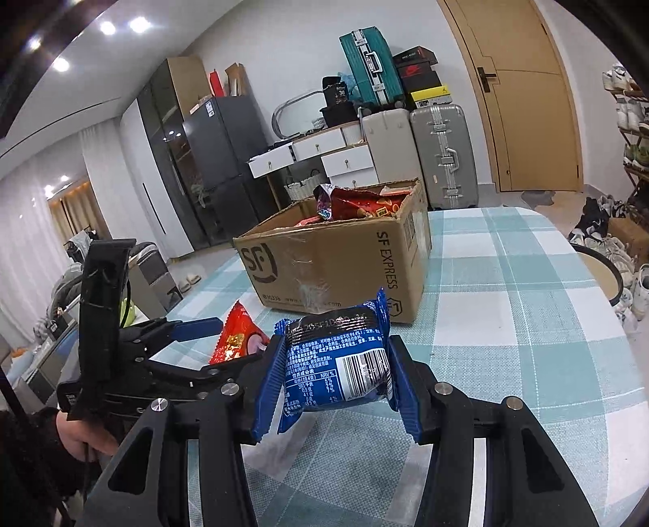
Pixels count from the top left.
- Estimate the distance between the camera and the table at column 527, row 324. I need it in meters. Answer in a sentence.
- It's 0.16 m away.
- Estimate the distance between the camera and pixel column 437, row 167. I need it in meters. Answer in a sentence.
- It's 1.37 m away.
- Estimate the distance between the camera and the blue packet at column 338, row 367. I need it in meters. Answer in a sentence.
- It's 0.09 m away.
- Estimate the distance between the camera and pixel column 417, row 93. I need it in meters. Answer in a sentence.
- It's 1.22 m away.
- Estimate the distance between the camera and pixel column 319, row 120. I need it in meters. Answer in a sentence.
- It's 1.69 m away.
- Estimate the distance between the camera and pixel column 494, row 162. I need it in meters. Answer in a sentence.
- It's 1.59 m away.
- Is pixel column 415, row 245 farther from the camera than pixel column 150, row 216, or is it the other way around? Answer in a sentence.
- It would be pixel column 150, row 216.
- I'd like the distance from the camera to pixel column 513, row 185. I need it in meters. Answer in a sentence.
- Pixel column 513, row 185 sits about 1.61 m away.
